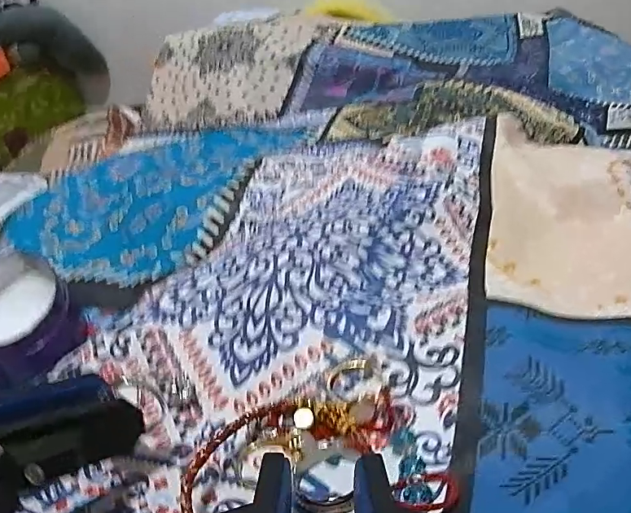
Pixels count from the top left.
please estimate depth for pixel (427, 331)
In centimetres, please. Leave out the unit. 17
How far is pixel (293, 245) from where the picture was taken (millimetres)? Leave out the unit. 211
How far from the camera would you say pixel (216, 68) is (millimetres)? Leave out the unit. 651
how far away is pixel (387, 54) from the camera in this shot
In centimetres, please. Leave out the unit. 68
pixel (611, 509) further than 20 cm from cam nope
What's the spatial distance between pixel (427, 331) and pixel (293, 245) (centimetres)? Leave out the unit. 7
